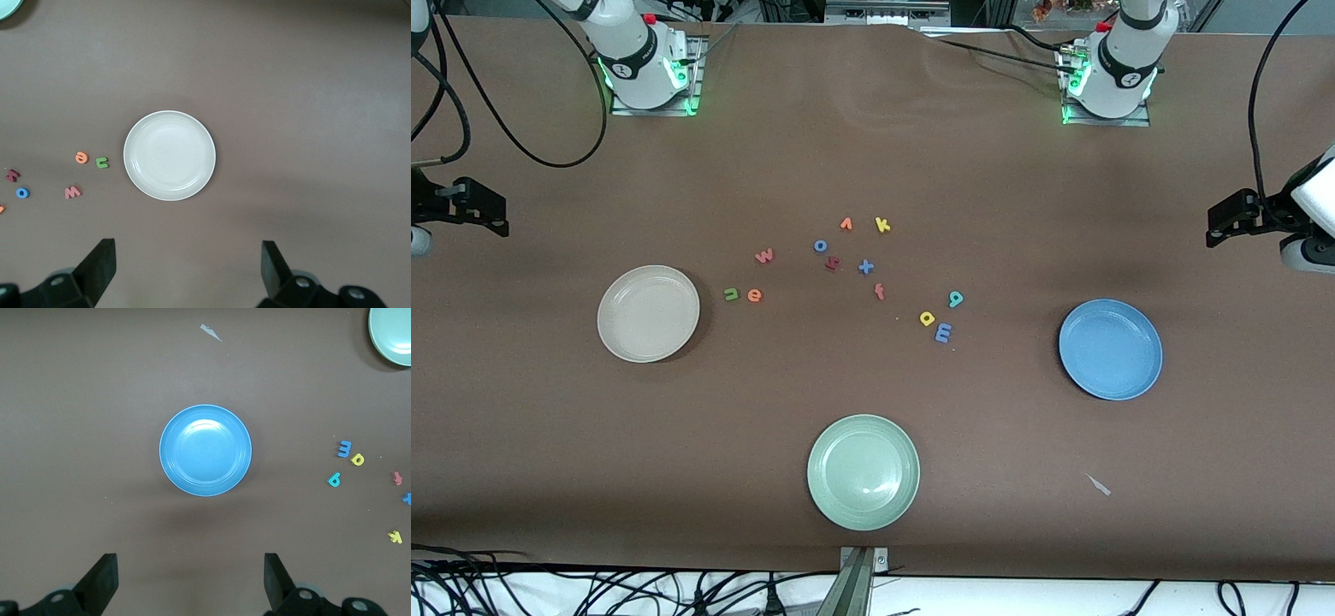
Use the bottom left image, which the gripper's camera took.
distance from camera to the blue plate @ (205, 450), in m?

0.551

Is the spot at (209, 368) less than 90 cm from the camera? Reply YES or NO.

YES.

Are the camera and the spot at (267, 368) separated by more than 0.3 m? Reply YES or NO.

YES.

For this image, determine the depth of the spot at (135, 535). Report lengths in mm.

582

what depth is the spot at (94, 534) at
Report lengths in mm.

579

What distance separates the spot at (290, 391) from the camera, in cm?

54.3

